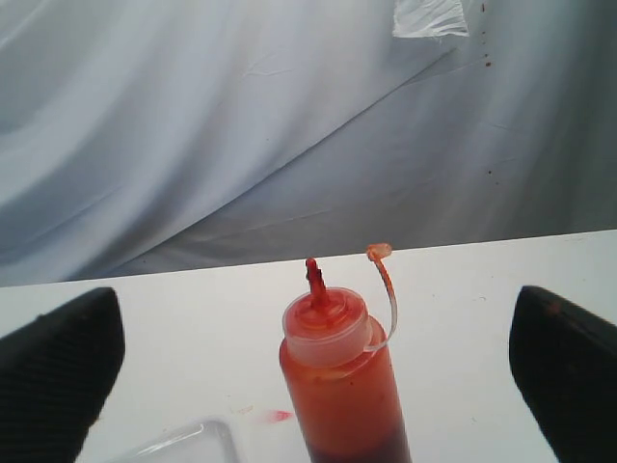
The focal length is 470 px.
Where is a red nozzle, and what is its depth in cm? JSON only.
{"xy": [313, 274], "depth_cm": 28.8}
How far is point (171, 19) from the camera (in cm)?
105.2
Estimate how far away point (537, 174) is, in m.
1.11
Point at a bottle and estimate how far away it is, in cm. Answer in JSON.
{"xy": [333, 354], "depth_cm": 27.9}
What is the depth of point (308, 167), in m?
1.18
